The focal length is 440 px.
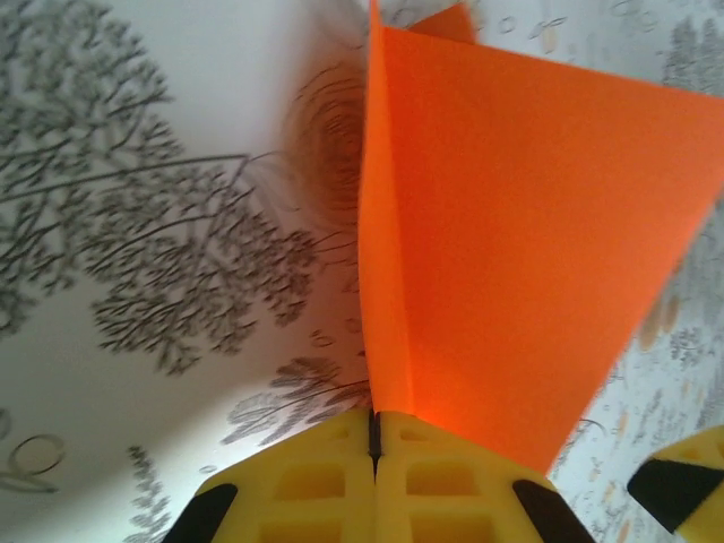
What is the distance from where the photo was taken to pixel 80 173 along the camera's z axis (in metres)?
0.075

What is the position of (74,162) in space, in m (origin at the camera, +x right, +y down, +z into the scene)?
(-0.050, -0.019, 0.074)

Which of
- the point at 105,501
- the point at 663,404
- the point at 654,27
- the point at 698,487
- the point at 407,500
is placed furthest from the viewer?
the point at 663,404

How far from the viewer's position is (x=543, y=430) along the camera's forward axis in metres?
0.126

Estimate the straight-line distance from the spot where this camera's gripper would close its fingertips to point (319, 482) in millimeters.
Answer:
23

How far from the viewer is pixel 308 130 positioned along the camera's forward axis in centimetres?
10.2

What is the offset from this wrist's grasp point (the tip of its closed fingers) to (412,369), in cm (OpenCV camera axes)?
(1.1, -0.7, 3.2)

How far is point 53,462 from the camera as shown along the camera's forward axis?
0.080 m

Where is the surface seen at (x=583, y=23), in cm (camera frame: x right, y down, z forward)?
(8.6, -9.8, 17.2)

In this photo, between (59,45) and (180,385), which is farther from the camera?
(180,385)

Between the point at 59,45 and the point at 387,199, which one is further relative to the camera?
the point at 387,199

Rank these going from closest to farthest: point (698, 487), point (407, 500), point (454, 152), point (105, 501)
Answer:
point (407, 500) → point (105, 501) → point (454, 152) → point (698, 487)

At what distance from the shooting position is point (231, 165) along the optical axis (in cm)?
9.2

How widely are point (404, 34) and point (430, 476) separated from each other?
0.095 meters

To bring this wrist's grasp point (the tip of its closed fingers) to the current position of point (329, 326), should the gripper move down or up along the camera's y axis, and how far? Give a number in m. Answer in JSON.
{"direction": "up", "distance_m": 0.020}

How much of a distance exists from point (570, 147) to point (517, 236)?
0.078 ft

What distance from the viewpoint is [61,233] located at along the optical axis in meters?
0.075

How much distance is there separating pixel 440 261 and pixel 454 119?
1.39 inches

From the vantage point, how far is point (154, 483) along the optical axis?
92 mm

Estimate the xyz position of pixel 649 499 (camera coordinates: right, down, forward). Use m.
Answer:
(0.091, 0.073, 0.140)

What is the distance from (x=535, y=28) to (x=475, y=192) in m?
0.085

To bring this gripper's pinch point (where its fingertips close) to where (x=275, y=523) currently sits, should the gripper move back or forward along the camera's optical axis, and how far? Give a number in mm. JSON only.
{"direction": "back", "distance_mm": 35}

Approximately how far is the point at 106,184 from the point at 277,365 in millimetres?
54

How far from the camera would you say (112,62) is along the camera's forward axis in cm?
7.6

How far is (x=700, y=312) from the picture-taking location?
0.360 metres

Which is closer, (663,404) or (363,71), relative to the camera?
(363,71)

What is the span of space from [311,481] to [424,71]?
91 millimetres
